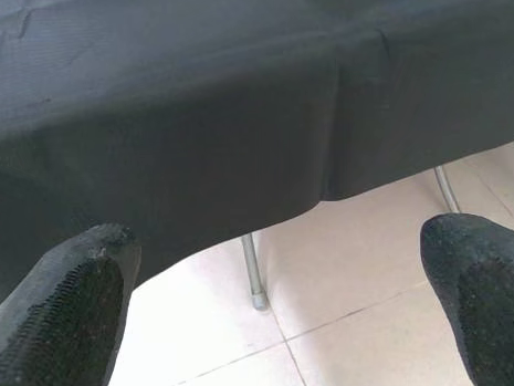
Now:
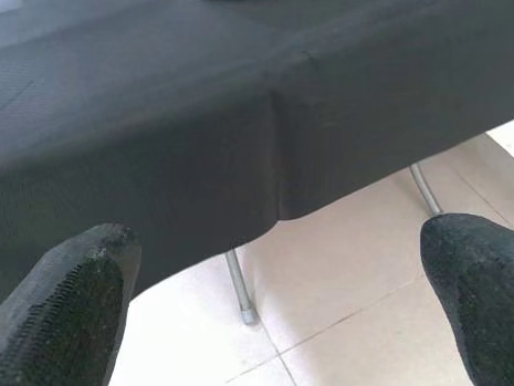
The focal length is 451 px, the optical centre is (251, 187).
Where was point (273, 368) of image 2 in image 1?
[278, 354]
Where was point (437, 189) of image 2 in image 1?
[459, 194]
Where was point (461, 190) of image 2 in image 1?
[484, 198]
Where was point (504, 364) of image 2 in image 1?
on the gripper
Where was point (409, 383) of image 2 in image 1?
[413, 383]
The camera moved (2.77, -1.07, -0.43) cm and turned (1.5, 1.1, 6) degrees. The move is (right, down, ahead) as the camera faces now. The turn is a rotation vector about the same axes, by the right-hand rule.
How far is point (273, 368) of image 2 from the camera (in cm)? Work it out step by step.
In image 1: (278, 354)
Lens distortion: small
With the camera's turn undone = (278, 354) rotated by (-1.5, -1.1, -6) degrees = (288, 364)
Shift in x = 288 - 273 = 15 px
Pixels from centre = 288 - 251 = 37 px
Depth = (focal length × move right - pixels from centre × move ahead) / shift = (451 × 2.77 - 37 × (-0.43)) / 15 = (1249.27 - (-15.91)) / 15 = 1265.18 / 15 = 84.3 cm
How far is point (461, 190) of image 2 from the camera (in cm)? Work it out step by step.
In image 1: (484, 198)
Lens distortion: small
With the camera's turn undone = (484, 198) rotated by (-1.5, -1.1, -6) degrees = (474, 186)
Shift in x = 474 - 461 = 13 px
Pixels from centre = 474 - 251 = 223 px
Depth = (focal length × move right - pixels from centre × move ahead) / shift = (451 × 2.77 - 223 × (-0.43)) / 13 = (1249.27 - (-95.89)) / 13 = 1345.16 / 13 = 103.5 cm
